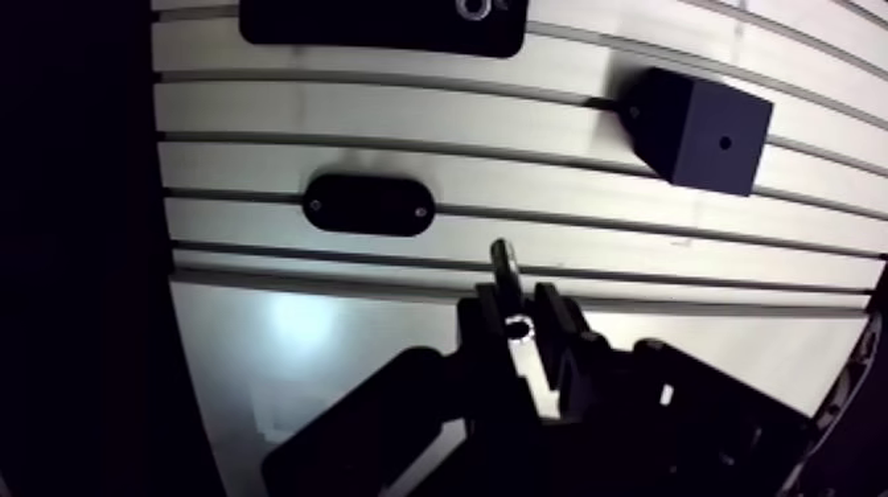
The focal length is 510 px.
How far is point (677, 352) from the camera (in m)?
0.13
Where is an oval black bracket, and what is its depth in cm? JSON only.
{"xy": [369, 205], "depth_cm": 38.5}
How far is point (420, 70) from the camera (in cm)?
35.3
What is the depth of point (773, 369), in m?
0.49
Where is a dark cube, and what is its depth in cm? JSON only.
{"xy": [701, 124], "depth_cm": 29.8}
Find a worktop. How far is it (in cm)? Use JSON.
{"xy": [395, 124], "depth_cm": 37.2}
